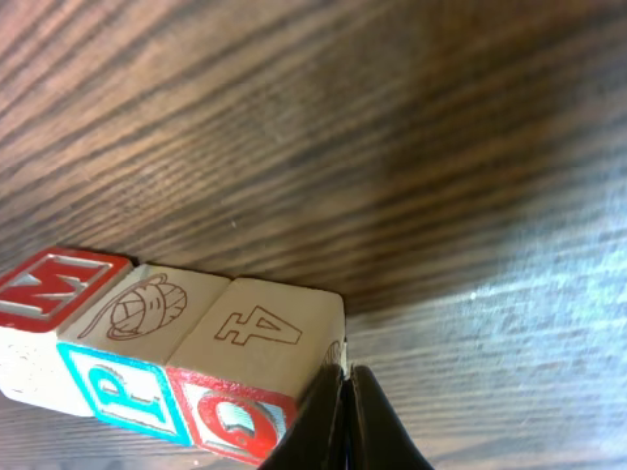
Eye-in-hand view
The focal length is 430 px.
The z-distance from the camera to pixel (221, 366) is 8.7 cm.
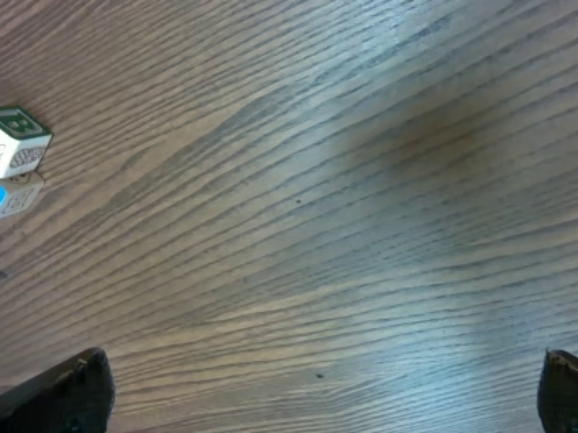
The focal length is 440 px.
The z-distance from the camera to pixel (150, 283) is 30.9 cm.
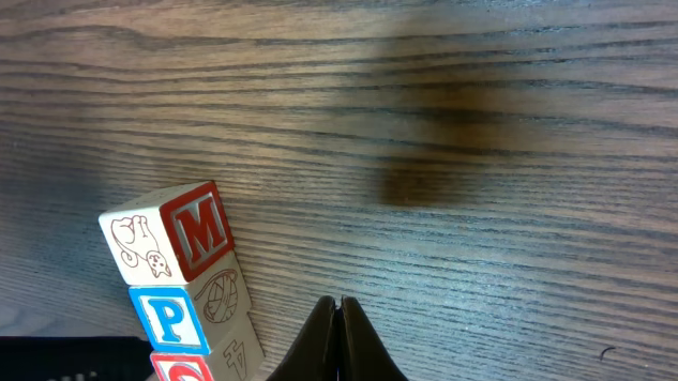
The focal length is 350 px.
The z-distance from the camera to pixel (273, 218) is 13.7 cm.
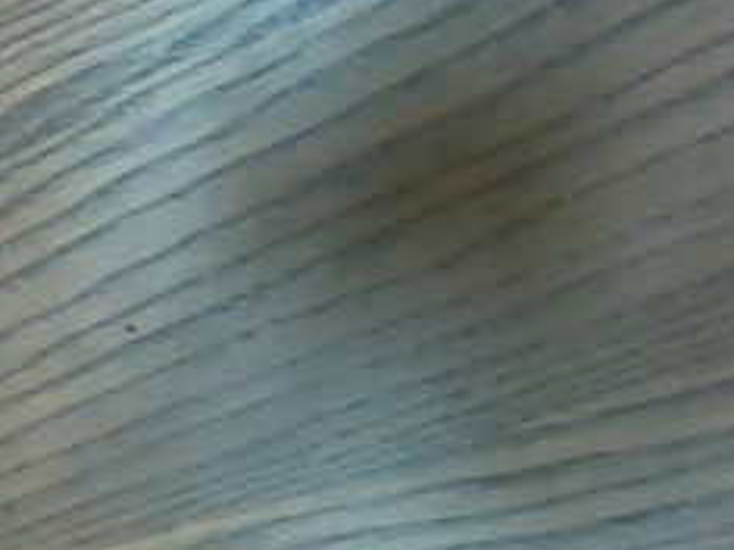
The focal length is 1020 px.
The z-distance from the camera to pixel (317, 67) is 23.8 cm.
